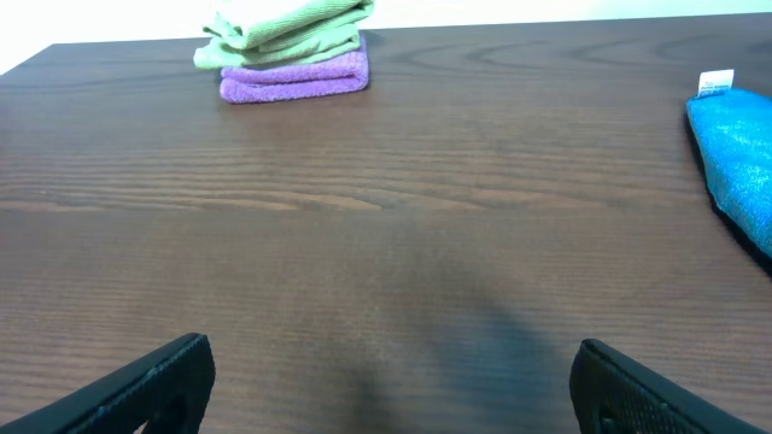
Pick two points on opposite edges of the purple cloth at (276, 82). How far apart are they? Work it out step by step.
True span: about 15.5 cm
Edge pixels: (221, 95), (367, 61)
Span in pixels = sqrt((367 - 221)^2 + (95 - 61)^2) = 150 px
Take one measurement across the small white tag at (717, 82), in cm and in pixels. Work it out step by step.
True span: about 2.8 cm
Edge pixels: (699, 84), (731, 81)
Span in pixels = sqrt((731 - 699)^2 + (84 - 81)^2) = 32 px
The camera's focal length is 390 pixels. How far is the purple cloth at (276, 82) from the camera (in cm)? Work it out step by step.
Distance = focal length * true span / span in pixels = 390 * 15.5 / 150 = 40.3 cm
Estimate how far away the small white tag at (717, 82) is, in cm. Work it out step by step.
Distance = focal length * true span / span in pixels = 390 * 2.8 / 32 = 34.1 cm
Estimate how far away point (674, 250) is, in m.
0.24
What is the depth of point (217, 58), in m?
0.40
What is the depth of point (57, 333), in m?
0.23
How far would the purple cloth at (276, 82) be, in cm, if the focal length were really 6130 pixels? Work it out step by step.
Distance = focal length * true span / span in pixels = 6130 * 15.5 / 150 = 633.4 cm
